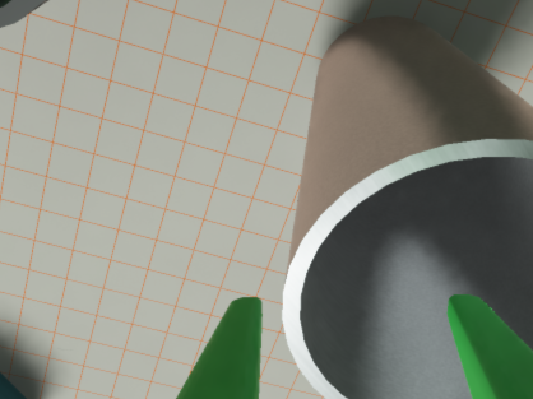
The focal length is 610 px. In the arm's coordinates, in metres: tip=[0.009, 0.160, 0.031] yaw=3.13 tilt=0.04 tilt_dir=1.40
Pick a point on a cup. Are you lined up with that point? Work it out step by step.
Cup: at (454, 233)
Spot straight below the gripper: (326, 103)
Offset right in the picture ≈ 0.033 m
Offset up in the picture ≈ -0.030 m
Picture right, in the arm's axes = (cos(yaw), sin(yaw)) = (cos(3.13), sin(3.13)) = (-1.000, 0.012)
Picture up, in the arm's axes = (-sin(yaw), cos(yaw)) = (-0.012, -1.000)
Move = offset right × picture right + offset up × picture up = 0.033 × (-1.000, 0.012) + (-0.030) × (-0.012, -1.000) = (-0.033, 0.030) m
Target = tip + move = (0.009, 0.160) + (-0.033, 0.030) = (-0.024, 0.190) m
Length of the move = √((-0.033)² + 0.030²) = 0.045 m
Lined up (within 0.02 m)? 0.045 ≥ 0.02, so no
